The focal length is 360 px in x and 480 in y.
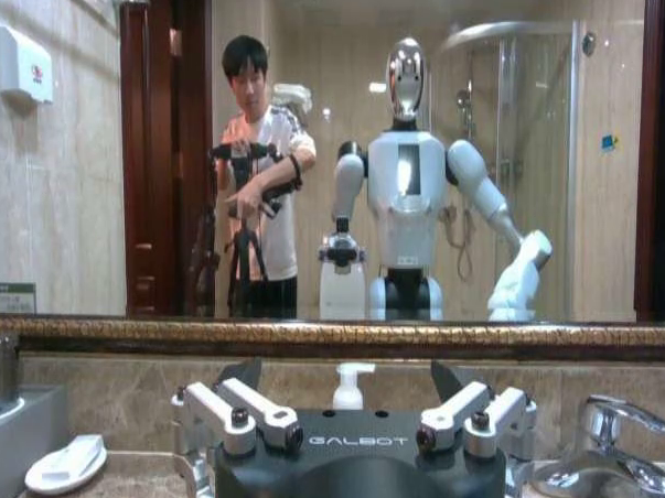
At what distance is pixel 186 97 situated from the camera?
1.850 m

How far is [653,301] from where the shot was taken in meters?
1.629

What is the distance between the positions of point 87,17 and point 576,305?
2519 millimetres

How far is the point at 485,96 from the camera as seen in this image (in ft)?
7.011

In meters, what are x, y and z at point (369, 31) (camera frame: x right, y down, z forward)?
(0.283, -1.249, 2.724)

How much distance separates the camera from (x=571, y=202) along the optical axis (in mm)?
2152

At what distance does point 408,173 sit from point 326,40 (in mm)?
1836

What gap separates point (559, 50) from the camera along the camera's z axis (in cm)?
220.8

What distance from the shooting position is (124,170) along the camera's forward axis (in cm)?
115.4

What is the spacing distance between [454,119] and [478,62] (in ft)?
1.021

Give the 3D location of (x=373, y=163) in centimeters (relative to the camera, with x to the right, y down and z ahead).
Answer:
(13.7, -21.8, 121.4)

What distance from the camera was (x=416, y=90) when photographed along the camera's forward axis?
117.8 centimetres

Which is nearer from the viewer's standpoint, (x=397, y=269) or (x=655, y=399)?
(x=655, y=399)

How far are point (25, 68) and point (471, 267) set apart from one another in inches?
97.18

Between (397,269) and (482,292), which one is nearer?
(397,269)

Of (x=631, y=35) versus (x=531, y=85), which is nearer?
(x=631, y=35)

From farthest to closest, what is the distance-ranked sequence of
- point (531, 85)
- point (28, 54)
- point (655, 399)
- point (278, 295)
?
point (531, 85) > point (278, 295) > point (28, 54) > point (655, 399)

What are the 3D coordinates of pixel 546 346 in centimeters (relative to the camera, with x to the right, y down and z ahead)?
(34.0, 11.7, 56.7)

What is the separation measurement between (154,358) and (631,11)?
2372 mm

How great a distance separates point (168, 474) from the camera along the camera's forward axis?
54.1cm

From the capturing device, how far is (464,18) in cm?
264.3

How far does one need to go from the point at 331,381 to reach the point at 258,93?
3.854 feet

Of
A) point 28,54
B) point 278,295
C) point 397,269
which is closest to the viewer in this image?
point 28,54
